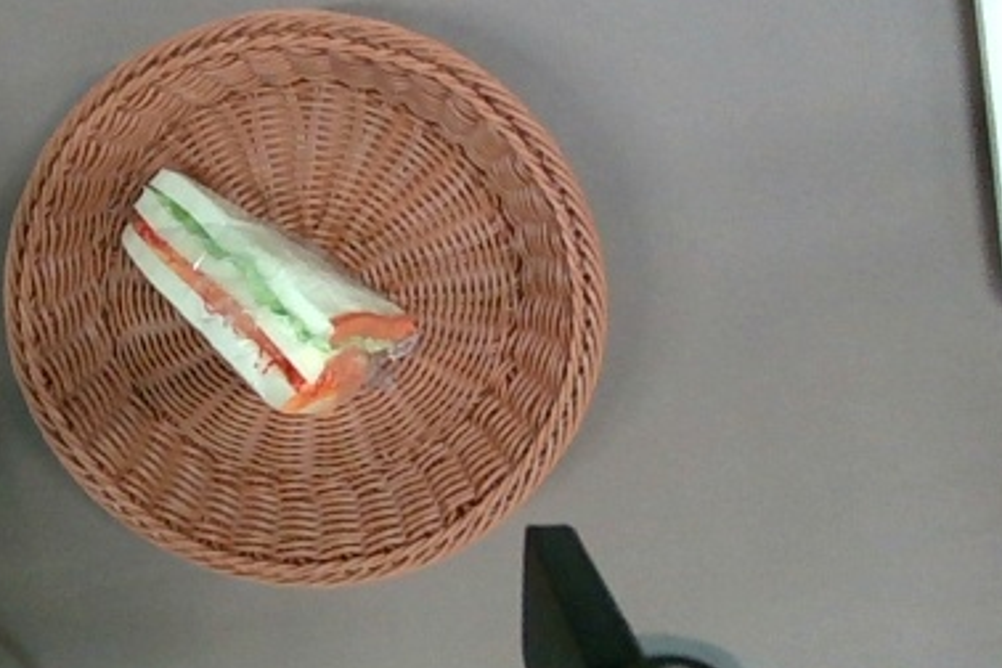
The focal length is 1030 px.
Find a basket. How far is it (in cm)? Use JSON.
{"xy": [441, 457], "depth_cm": 55.3}
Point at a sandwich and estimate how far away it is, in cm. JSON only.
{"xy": [266, 292], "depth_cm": 45.6}
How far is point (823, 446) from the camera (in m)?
0.569
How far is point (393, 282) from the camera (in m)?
0.540
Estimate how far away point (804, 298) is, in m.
0.551
